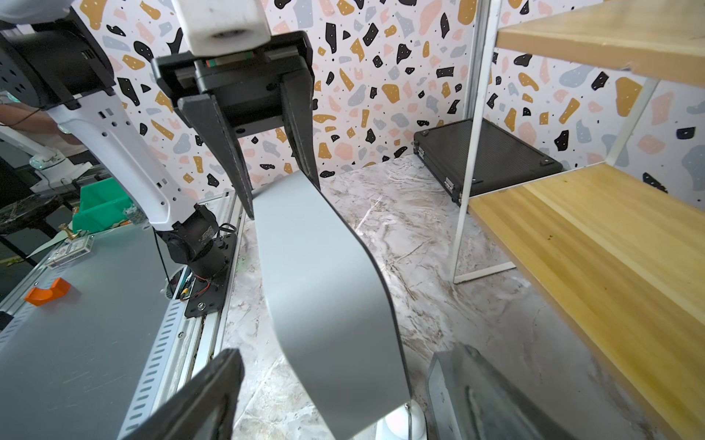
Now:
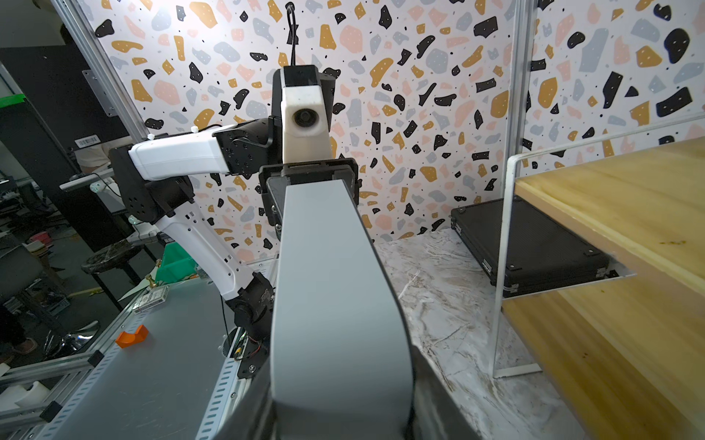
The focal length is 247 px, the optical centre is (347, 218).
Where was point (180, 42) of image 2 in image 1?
out of view
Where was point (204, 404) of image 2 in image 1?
[147, 348]
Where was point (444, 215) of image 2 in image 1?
[407, 142]
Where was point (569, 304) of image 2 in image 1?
[534, 195]
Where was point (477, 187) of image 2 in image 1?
[440, 110]
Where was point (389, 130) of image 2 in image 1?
[346, 35]
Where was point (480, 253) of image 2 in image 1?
[443, 172]
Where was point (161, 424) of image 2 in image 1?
[95, 375]
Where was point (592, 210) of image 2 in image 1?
[595, 33]
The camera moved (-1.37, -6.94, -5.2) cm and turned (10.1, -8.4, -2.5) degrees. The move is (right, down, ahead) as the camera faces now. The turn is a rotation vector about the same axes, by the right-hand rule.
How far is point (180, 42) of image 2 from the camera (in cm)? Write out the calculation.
Match in image 1: out of view, so can't triangulate
Depth by eye ≈ 61.5 cm
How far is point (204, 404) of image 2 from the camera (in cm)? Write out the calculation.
Match in image 1: (147, 348)
Lens distortion: small, but non-square pixels can throw off triangulation
Depth by eye ≈ 48.9 cm
